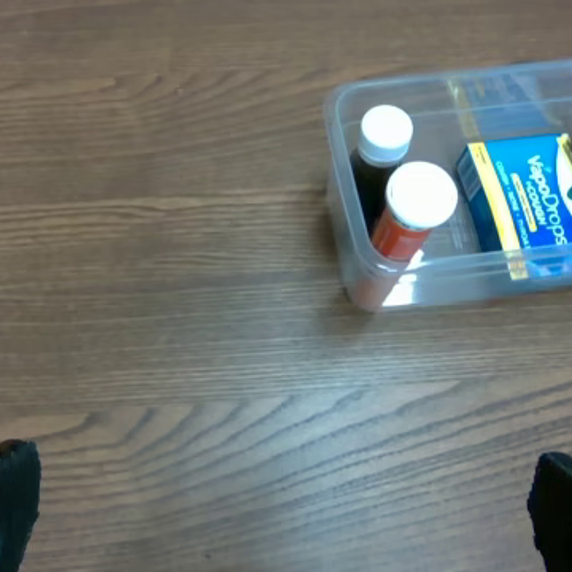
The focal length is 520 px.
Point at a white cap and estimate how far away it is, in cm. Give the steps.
Position in the image: (385, 129)
Edges: (381, 166), (390, 105)
Apparent size = √((390 − 381)² + (166 − 105)²) = 62 px
Actual size ≈ 3.5 cm
Distance from the camera = focal length × actual size / apparent size = 520 × 3.5 / 62 = 29.4 cm
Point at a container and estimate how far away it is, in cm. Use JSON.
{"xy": [469, 105], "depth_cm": 35.3}
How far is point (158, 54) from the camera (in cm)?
45.2
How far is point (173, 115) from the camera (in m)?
0.43
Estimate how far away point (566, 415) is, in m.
0.35
